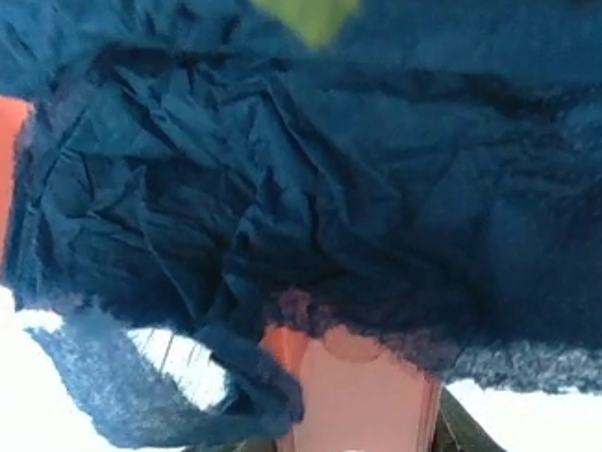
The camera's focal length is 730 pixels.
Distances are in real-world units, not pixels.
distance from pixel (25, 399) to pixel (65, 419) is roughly 16 millimeters
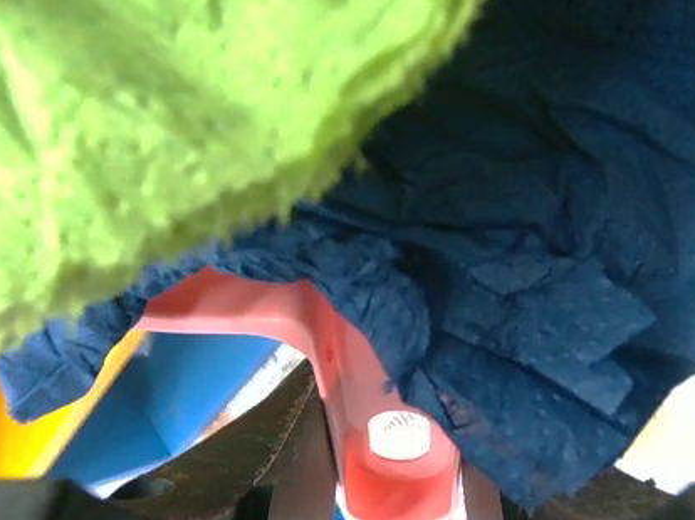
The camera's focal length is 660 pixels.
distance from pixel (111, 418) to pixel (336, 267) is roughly 493 millimeters
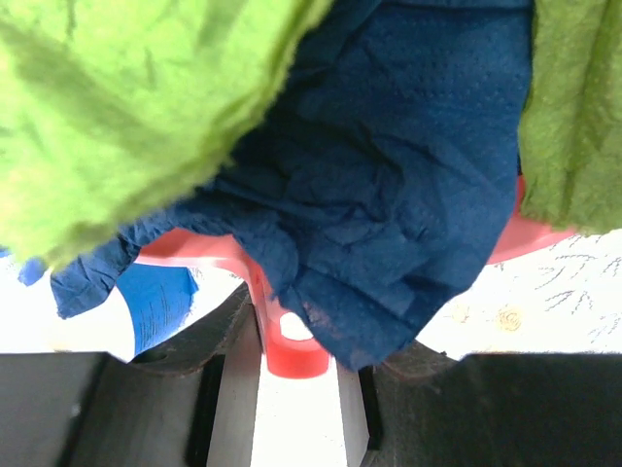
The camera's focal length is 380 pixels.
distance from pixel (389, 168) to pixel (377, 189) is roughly 4 millimeters
